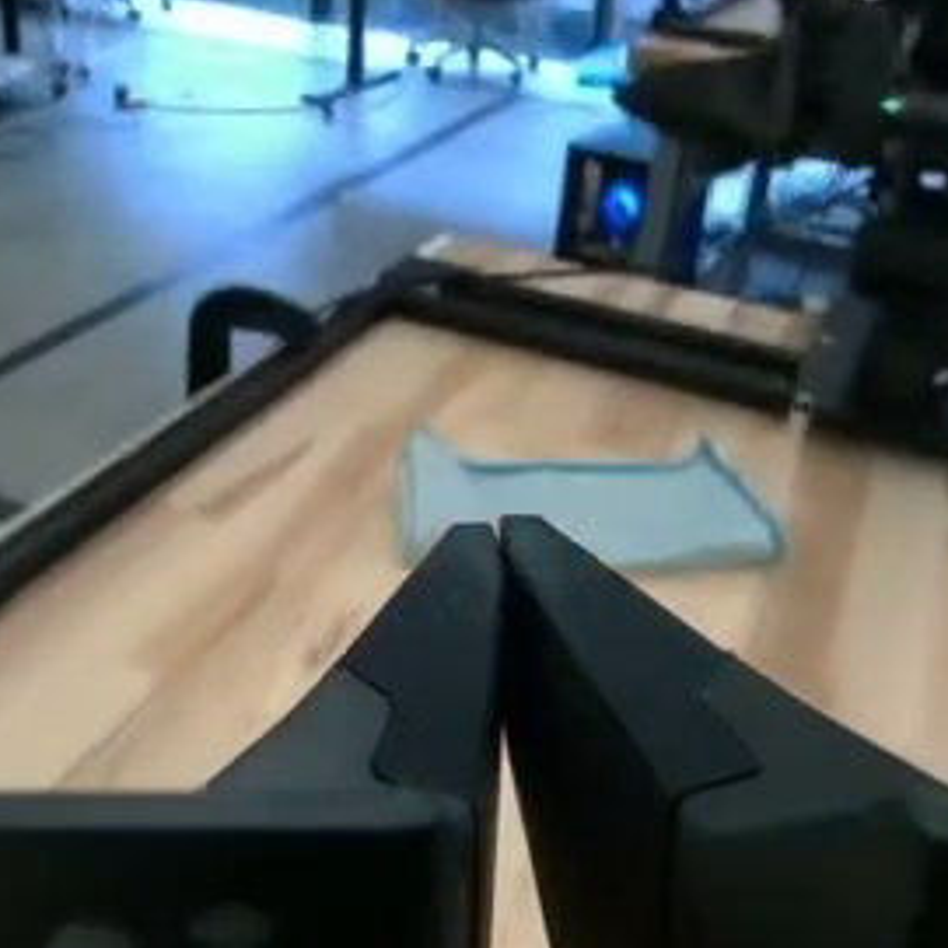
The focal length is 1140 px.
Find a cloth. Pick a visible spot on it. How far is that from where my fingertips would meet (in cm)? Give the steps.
Where the fingertips would meet: pixel (491, 570), depth: about 11.0 cm
Cloth: pixel (666, 515), depth: about 62.8 cm
Forward = object depth - fingertip depth = 62.8 - 11.0 = 51.8 cm
Right of the fingertips: about 14.5 cm
Down from the fingertips: about 6.1 cm
Distance = sqrt(forward^2 + right^2 + down^2) = sqrt(51.8^2 + 14.5^2 + 6.1^2) = 54.1 cm
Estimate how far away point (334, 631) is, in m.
0.545
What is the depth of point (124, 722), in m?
0.482
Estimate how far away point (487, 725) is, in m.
0.067
